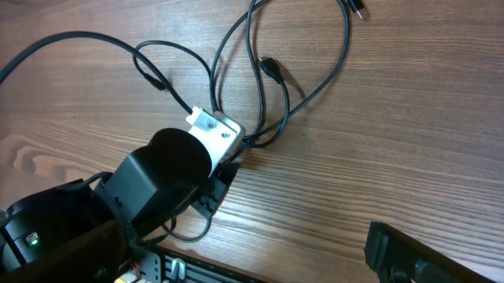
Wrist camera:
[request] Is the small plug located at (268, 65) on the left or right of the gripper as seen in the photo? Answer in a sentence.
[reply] In this image, the small plug located at (268, 65) sits on the gripper's right.
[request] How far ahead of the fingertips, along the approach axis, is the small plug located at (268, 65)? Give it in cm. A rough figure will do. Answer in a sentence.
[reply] Looking down the gripper's axis, the fingertips are behind the small plug located at (268, 65) by 29 centimeters.
